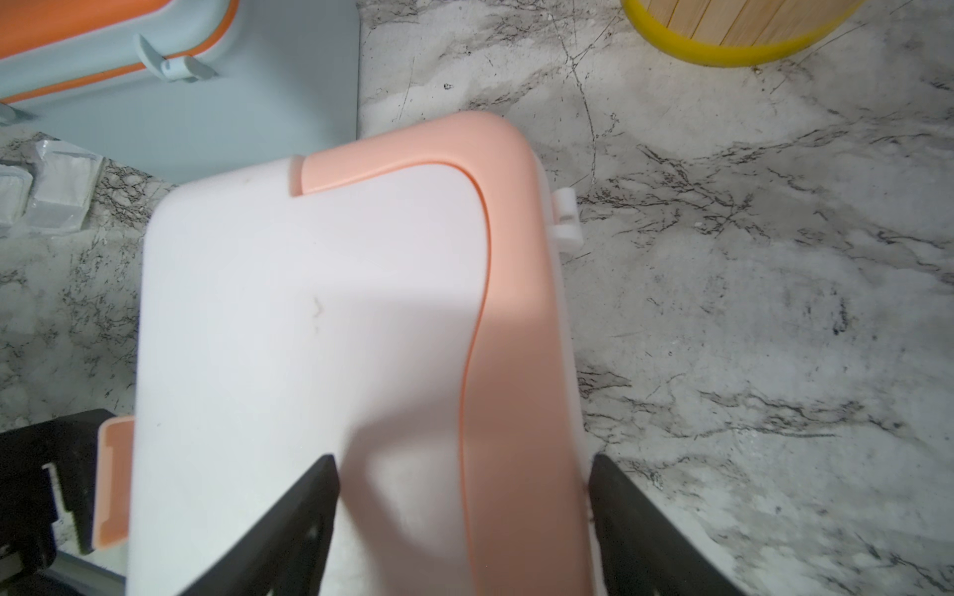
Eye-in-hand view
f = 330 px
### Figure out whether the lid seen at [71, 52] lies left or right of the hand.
I'm going with left.

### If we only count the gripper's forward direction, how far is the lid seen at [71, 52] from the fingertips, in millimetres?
141 mm along the approach axis.

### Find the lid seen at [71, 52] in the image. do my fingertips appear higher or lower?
The fingertips are lower in the image.

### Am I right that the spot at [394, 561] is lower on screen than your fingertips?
Yes.

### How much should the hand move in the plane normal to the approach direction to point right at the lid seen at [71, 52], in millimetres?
Go 206 mm left and 113 mm up.

